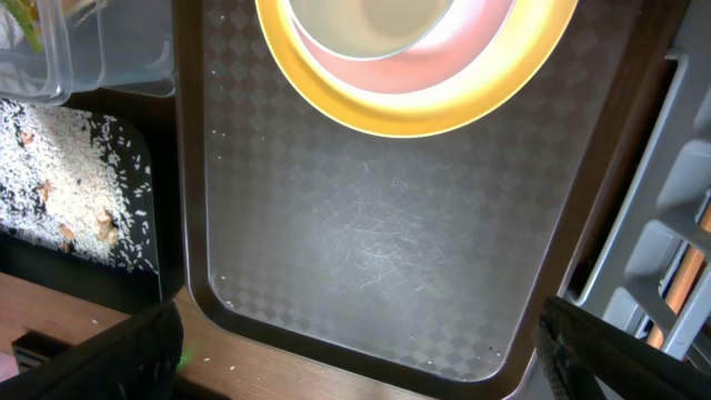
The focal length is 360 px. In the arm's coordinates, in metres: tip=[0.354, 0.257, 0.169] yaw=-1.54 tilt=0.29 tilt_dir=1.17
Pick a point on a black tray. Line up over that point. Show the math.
Black tray: at (100, 283)
Where the gripper would land: (417, 175)
Error right in the image ≈ -0.306 m
Error up in the image ≈ -0.132 m
Image right, in the arm's axes = (cos(yaw), sin(yaw)) = (cos(-1.54), sin(-1.54)) = (0.031, -1.000)
Image up, in the arm's axes = (-sin(yaw), cos(yaw)) = (1.000, 0.031)
Move = error right · image right + error up · image up = -0.306 · (0.031, -1.000) + (-0.132) · (1.000, 0.031) = (-0.141, 0.302) m
Target = tip + move = (0.354, 0.257) + (-0.141, 0.302) = (0.213, 0.559) m
Distance to move = √((-0.141)² + 0.302²) = 0.333 m
Lined up before moving (within 0.02 m)? 0.333 ≥ 0.02, so no
